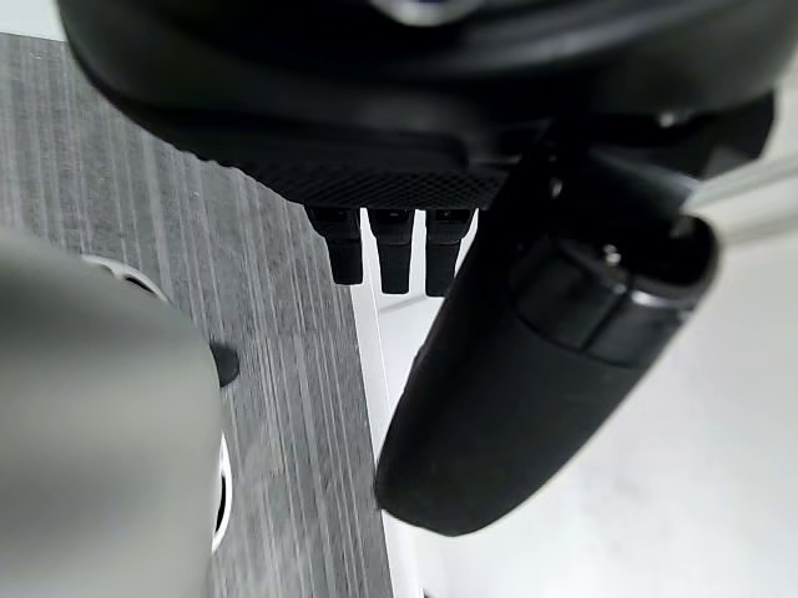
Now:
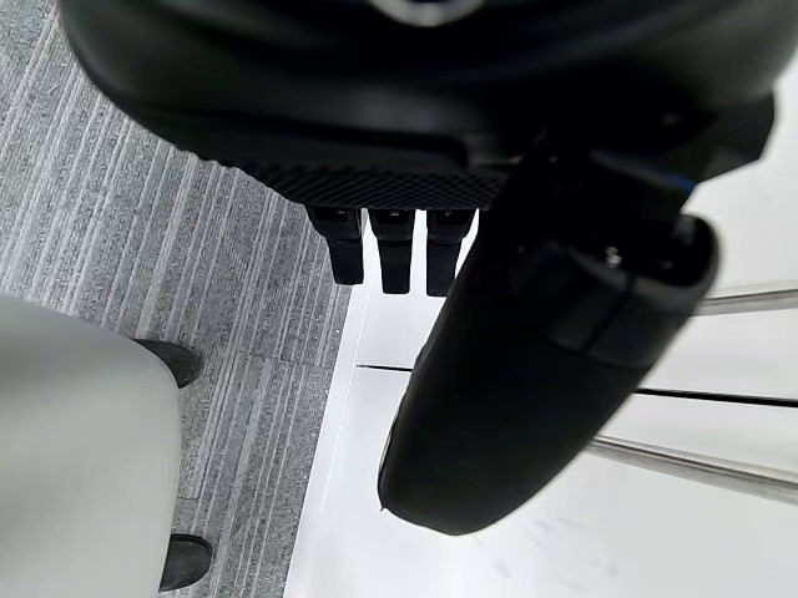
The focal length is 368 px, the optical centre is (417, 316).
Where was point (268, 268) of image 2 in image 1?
[262, 251]
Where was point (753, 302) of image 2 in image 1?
hidden
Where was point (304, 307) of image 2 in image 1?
[308, 276]
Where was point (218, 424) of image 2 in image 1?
[276, 404]
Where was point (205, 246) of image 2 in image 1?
[197, 248]
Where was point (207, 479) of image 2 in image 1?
[285, 451]
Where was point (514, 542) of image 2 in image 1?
hidden
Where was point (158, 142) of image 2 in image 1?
[111, 159]
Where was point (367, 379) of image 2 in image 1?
[397, 318]
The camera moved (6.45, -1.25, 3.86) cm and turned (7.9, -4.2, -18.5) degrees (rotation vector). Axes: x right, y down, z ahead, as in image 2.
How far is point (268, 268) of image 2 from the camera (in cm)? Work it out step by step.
Match in image 1: (262, 251)
Lens distortion: small
Without the rotation = (262, 251) rotated by (-7.9, 4.2, 18.5) degrees = (315, 263)
Disparity in x = 315 − 268 = 47 px
Pixels from centre = 315 − 417 = -102 px
Depth = (focal length × move right − pixels from centre × move ahead) ÷ disparity = (368 × 6.45 − (-102) × 3.86) ÷ 47 = (2373.6 − (-393.72)) ÷ 47 = 2767.32 ÷ 47 = 58.9 cm
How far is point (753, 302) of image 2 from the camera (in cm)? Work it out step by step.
Match in image 1: hidden, so can't triangulate
Depth ≈ 13.8 cm
